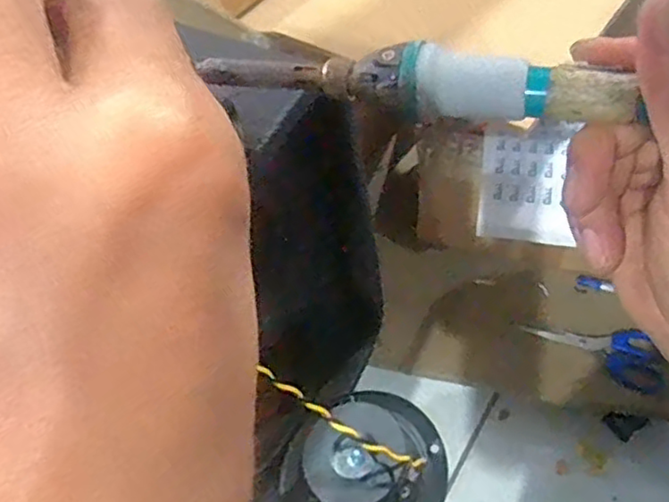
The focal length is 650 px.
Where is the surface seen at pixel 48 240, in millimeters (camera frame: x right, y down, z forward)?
(-33, -2, 81)

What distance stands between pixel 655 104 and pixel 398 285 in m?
0.560

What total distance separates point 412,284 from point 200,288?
0.629 meters

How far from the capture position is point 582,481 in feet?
2.297

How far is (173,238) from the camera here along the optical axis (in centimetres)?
8.7

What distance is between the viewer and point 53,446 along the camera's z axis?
8.8 cm

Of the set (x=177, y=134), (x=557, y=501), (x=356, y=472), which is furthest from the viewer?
(x=557, y=501)

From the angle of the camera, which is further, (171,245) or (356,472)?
(356,472)

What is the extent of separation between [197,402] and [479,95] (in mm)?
123

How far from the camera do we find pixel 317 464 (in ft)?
1.182

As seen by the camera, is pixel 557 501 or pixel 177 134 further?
pixel 557 501

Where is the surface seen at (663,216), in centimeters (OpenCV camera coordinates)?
(9.1, -0.9, 16.9)

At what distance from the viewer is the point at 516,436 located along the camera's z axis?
28.61 inches

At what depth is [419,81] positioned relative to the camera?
182 millimetres

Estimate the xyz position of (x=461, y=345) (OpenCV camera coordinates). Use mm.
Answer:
(140, 102, 706)

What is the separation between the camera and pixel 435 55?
0.598 ft

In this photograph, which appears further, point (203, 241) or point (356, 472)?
point (356, 472)

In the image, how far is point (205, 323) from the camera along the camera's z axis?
9.4 cm

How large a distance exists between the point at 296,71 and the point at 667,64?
0.365ft

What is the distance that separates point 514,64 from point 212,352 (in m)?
0.124

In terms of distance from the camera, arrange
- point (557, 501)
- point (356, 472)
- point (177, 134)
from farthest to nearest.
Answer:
point (557, 501) → point (356, 472) → point (177, 134)

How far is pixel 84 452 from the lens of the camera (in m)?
0.090
